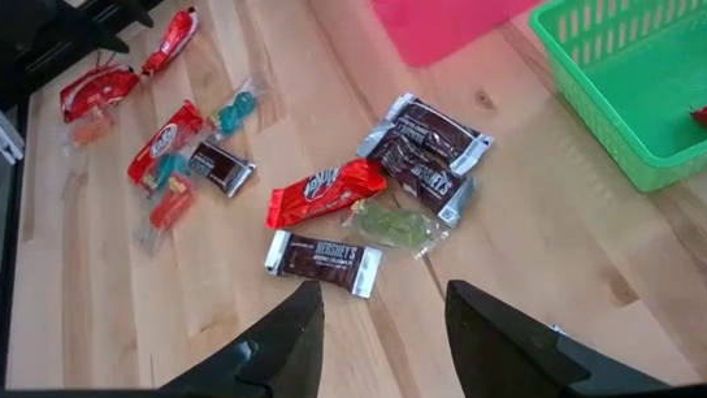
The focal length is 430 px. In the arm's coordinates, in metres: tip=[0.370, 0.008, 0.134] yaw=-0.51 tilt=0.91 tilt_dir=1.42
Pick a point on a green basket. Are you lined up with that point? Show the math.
Green basket: pixel (653, 57)
Going straight down, the gripper lands at: (484, 375)
Error right in the picture ~ 0.122 m
Error up in the picture ~ 0.170 m
Picture right, in the arm's axes = (cos(yaw), sin(yaw)) = (cos(-0.51), sin(-0.51)) = (0.873, -0.488)
Picture up, in the arm's axes = (-sin(yaw), cos(yaw)) = (0.488, 0.873)
Move = error right * picture right + error up * picture up = 0.122 * (0.873, -0.488) + 0.170 * (0.488, 0.873) = (0.189, 0.089) m
Target = tip + move = (0.370, 0.008) + (0.189, 0.089) = (0.559, 0.097) m
Distance to move = sqrt(0.189**2 + 0.089**2) = 0.209 m
Lined up (within 0.02 m)? 0.209 >= 0.02, so no
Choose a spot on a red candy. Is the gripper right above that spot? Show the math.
Red candy: pixel (326, 193)
Going straight down, the gripper lands at: (484, 375)
Error right in the picture ~ -0.082 m
Error up in the picture ~ 0.118 m
Picture right, in the arm's axes = (cos(yaw), sin(yaw)) = (cos(-0.51), sin(-0.51)) = (0.873, -0.488)
Picture up, in the arm's axes = (-sin(yaw), cos(yaw)) = (0.488, 0.873)
Move = error right * picture right + error up * picture up = -0.082 * (0.873, -0.488) + 0.118 * (0.488, 0.873) = (-0.014, 0.143) m
Target = tip + move = (0.370, 0.008) + (-0.014, 0.143) = (0.356, 0.151) m
Distance to move = sqrt((-0.014)**2 + 0.143**2) = 0.144 m
Lined up (within 0.02 m)? 0.144 >= 0.02, so no
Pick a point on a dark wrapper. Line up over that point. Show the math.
Dark wrapper: pixel (338, 264)
Going straight down, the gripper lands at: (484, 375)
Error right in the picture ~ -0.078 m
Error up in the picture ~ 0.071 m
Picture right, in the arm's axes = (cos(yaw), sin(yaw)) = (cos(-0.51), sin(-0.51)) = (0.873, -0.488)
Picture up, in the arm's axes = (-sin(yaw), cos(yaw)) = (0.488, 0.873)
Move = error right * picture right + error up * picture up = -0.078 * (0.873, -0.488) + 0.071 * (0.488, 0.873) = (-0.033, 0.100) m
Target = tip + move = (0.370, 0.008) + (-0.033, 0.100) = (0.337, 0.108) m
Distance to move = sqrt((-0.033)**2 + 0.100**2) = 0.105 m
Lined up to begin with (within 0.02 m)? 0.105 >= 0.02, so no
